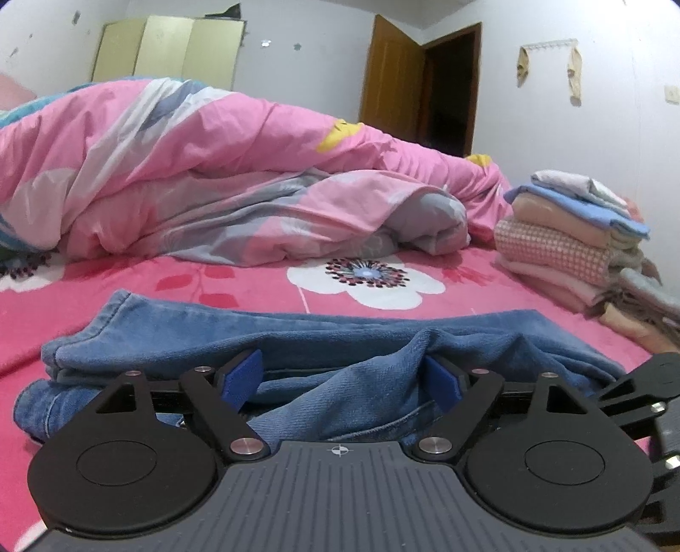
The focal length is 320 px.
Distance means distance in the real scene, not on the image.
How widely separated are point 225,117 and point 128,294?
327mm

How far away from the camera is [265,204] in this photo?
1.525 feet

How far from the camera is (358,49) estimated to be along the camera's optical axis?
228.9 cm

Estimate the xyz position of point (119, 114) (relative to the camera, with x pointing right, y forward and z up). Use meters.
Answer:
(-0.294, 0.303, 0.216)

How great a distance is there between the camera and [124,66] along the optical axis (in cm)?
138.3

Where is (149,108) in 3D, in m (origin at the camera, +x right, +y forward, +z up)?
(-0.262, 0.331, 0.233)

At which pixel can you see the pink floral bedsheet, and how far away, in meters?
(163, 280), 0.363 meters

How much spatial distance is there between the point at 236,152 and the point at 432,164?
47.0 cm

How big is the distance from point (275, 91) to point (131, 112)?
7.598 ft

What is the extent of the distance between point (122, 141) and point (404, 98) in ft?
8.807

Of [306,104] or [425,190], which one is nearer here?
[425,190]

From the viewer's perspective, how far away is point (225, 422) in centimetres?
6.8

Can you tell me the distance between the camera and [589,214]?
15.54 inches

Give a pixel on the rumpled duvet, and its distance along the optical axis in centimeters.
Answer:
(204,170), 42.3 centimeters

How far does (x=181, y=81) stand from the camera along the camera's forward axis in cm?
38.6

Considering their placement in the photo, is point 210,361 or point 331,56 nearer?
point 210,361

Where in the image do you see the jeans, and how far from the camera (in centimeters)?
(298, 352), 14.3 centimeters

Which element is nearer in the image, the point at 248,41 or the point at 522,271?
the point at 522,271

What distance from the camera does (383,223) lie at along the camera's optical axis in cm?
58.1

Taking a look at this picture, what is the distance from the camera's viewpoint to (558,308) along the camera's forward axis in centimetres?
46.9
